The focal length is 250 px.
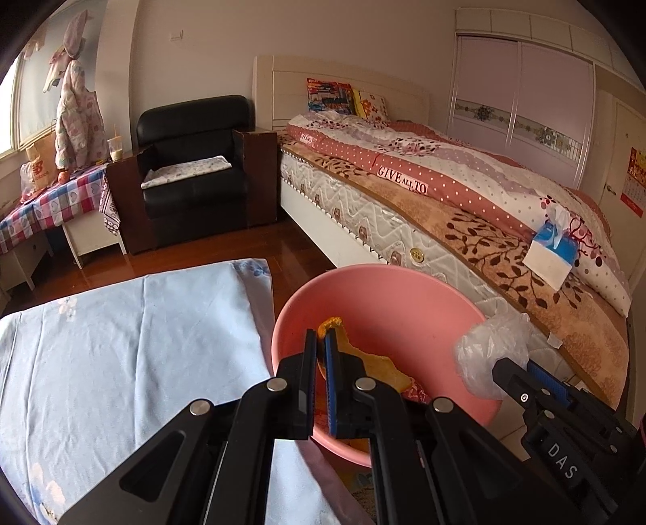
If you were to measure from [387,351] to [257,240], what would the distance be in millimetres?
1097

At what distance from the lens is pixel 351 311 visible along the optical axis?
1.019 feet

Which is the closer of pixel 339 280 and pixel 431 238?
pixel 339 280

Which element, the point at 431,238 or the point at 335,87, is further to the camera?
the point at 335,87

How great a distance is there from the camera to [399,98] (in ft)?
6.108

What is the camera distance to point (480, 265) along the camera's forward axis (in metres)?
0.421

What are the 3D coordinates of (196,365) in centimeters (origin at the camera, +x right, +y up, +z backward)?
(-12.2, -8.9, -21.0)

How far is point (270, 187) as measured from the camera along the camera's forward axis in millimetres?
1296

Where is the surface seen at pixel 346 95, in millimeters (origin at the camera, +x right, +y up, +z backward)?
(195, 1409, -1581)

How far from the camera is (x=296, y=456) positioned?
14.5 centimetres

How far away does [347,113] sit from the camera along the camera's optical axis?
1.629 meters

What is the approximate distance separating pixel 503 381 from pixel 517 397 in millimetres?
20

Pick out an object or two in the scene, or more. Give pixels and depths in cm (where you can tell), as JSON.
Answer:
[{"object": "light blue cloth", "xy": [121, 343], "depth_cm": 20.9}, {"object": "orange peel", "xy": [367, 359]}, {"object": "pink basin", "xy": [388, 295], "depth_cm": 30.9}]

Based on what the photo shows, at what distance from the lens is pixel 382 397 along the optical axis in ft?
0.228

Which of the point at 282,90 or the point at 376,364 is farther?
the point at 282,90

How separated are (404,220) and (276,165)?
89.4 centimetres

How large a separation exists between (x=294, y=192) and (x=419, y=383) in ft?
3.591

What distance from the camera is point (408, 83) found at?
5.978 feet
